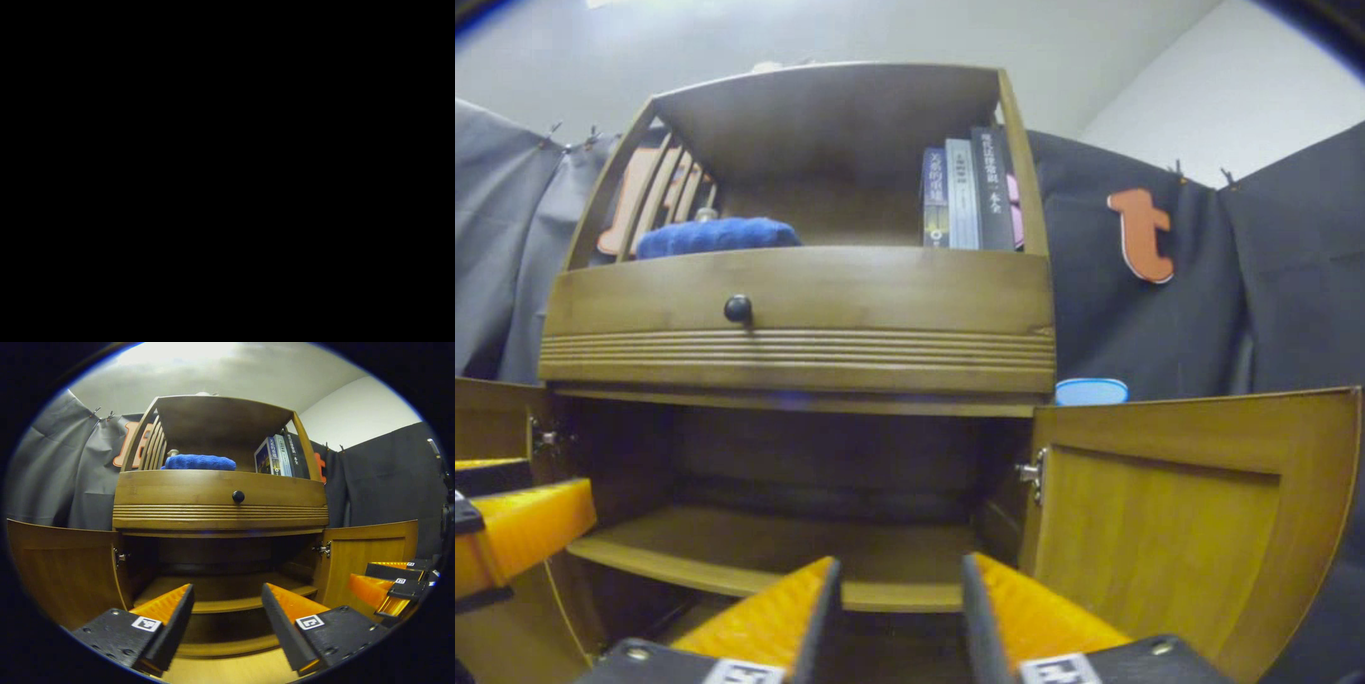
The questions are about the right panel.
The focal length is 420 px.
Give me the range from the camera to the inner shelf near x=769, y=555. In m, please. Estimated at 0.404 meters.
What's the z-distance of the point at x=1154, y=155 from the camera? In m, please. 1.226 meters.
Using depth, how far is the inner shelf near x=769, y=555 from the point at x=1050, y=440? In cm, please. They're about 36.1 centimeters apart.
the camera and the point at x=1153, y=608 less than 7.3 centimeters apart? No
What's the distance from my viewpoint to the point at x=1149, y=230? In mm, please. Its depth is about 866 millimeters.
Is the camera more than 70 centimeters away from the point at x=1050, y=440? No
